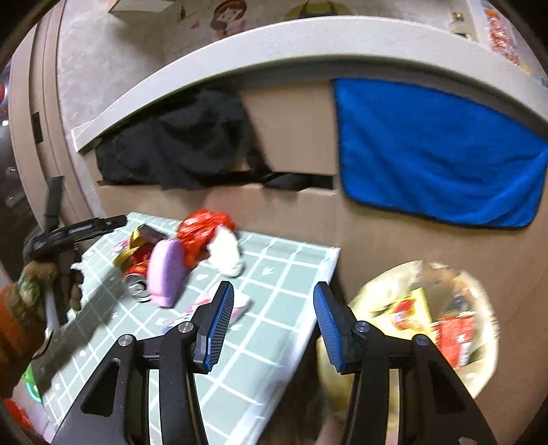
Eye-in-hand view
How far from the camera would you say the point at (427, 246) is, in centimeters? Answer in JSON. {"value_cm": 25.6}
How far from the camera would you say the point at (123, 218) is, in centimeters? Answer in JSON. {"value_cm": 27.5}
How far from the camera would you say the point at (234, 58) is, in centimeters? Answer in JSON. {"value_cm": 19.7}
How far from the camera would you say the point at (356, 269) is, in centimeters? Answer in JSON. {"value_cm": 33.6}
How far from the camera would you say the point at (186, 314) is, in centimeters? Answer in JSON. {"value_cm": 25.7}
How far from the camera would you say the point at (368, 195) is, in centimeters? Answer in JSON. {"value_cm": 25.1}
